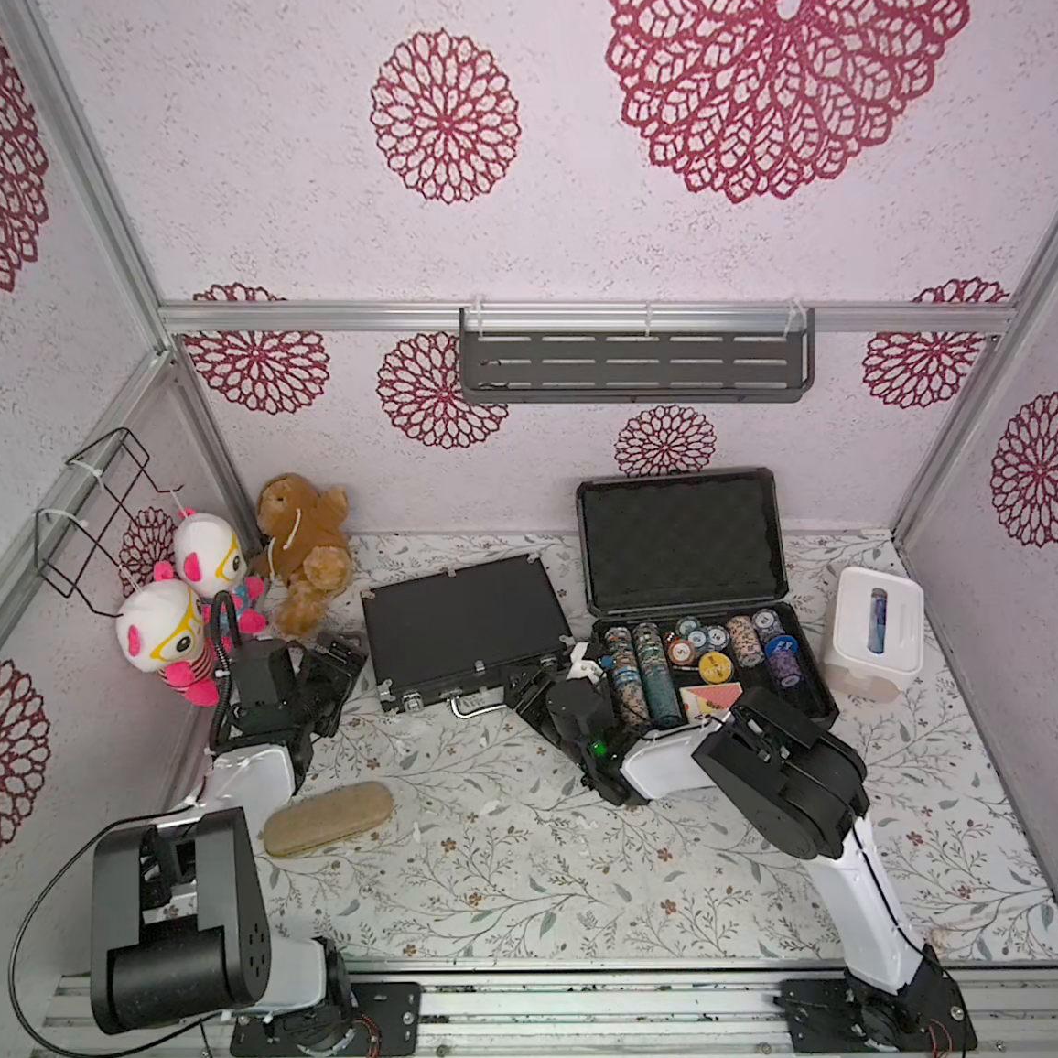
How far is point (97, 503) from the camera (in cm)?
80.9
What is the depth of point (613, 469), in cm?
117.6
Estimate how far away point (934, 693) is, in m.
1.030
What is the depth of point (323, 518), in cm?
112.0
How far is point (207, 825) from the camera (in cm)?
48.1
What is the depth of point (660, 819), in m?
0.906
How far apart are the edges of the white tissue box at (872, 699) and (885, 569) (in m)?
0.212
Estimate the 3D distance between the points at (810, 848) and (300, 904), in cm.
61.8
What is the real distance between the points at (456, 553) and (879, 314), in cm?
74.8
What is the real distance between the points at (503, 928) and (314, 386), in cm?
81.8
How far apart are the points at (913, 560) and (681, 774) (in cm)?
84.4
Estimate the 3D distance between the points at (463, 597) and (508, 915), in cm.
47.3
